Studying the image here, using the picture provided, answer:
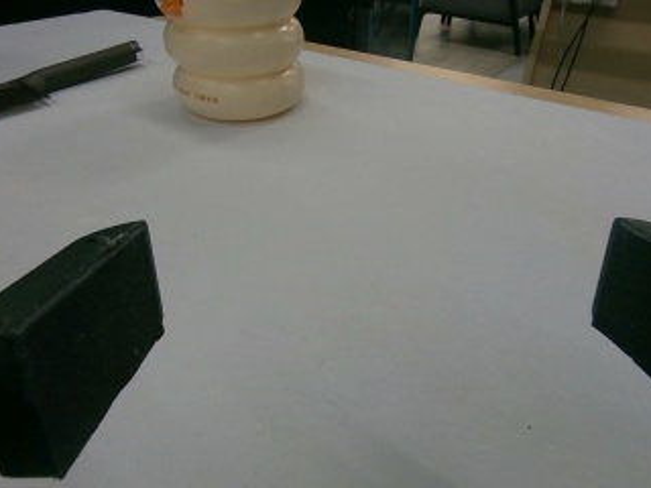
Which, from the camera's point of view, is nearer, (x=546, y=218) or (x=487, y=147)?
(x=546, y=218)

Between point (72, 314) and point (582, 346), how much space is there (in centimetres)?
17.3

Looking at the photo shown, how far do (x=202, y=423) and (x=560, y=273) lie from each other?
165mm

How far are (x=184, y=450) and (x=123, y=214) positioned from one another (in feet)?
0.48

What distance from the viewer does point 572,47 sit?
4.253ft

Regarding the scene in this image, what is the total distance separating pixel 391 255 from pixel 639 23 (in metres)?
1.42

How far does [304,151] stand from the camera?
0.30 metres

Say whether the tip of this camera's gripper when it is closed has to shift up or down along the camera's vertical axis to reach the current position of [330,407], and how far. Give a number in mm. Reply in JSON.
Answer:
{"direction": "down", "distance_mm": 49}

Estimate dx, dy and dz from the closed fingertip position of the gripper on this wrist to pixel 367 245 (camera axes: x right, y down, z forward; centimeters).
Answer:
(0.7, -0.6, 10.9)

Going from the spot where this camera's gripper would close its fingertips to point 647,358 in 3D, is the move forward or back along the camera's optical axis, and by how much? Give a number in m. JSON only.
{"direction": "back", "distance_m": 0.035}

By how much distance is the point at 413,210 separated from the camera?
0.24m

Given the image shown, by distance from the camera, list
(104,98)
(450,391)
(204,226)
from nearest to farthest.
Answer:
(450,391) < (204,226) < (104,98)

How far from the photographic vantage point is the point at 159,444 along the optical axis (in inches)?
5.58

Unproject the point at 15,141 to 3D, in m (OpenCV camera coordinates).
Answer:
(-0.215, -0.071, 0.315)

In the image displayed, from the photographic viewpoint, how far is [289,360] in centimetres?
16.6

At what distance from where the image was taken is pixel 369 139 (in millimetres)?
317

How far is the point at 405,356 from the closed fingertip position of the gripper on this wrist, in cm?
6.7

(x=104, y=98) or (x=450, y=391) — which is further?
(x=104, y=98)

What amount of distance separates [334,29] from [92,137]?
1416 millimetres

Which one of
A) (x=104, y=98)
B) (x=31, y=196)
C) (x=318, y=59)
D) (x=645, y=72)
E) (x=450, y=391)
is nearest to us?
(x=450, y=391)

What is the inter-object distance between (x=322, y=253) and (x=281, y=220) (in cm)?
3.5

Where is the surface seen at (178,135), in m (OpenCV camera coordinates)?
(-0.106, -0.078, 0.323)

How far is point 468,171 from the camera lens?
0.28 metres

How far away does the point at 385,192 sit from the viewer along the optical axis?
26.0cm

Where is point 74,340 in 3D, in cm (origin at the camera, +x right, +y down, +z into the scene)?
(-3.5, 1.4, 6.4)

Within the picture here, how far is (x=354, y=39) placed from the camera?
1594mm

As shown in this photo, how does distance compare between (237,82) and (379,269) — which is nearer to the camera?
(379,269)
